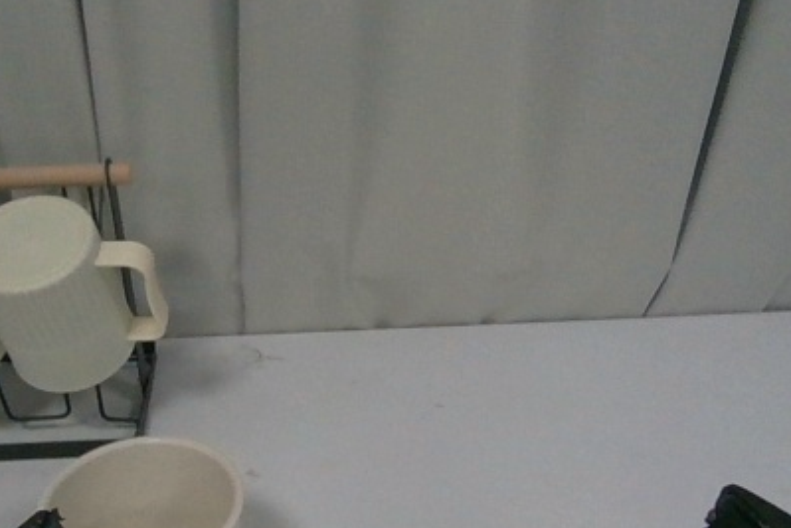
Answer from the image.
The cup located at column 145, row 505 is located 342 mm from the end effector's fingertips.
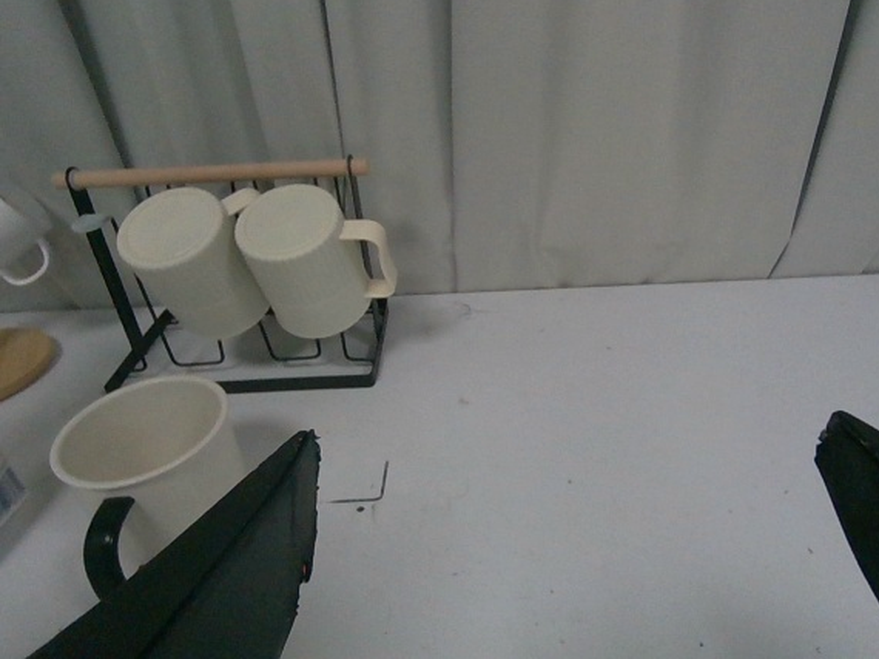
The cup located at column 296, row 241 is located 363 mm from the end effector's fingertips.
